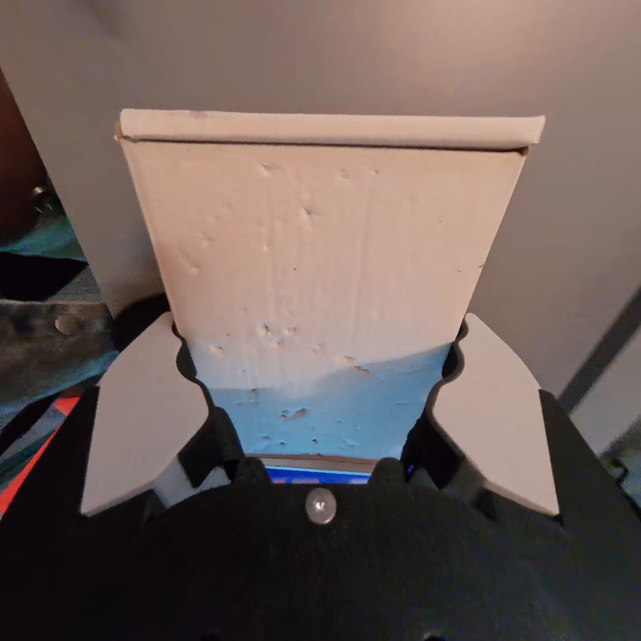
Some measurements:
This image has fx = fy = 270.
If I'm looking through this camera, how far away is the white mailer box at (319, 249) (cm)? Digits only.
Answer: 8.1
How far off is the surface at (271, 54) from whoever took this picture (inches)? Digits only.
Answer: 6.7
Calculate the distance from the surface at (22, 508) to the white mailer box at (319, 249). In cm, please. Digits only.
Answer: 8.7
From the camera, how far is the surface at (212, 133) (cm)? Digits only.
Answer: 6.6
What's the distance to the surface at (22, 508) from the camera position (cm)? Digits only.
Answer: 5.2
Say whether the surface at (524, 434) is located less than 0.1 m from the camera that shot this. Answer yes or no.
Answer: yes
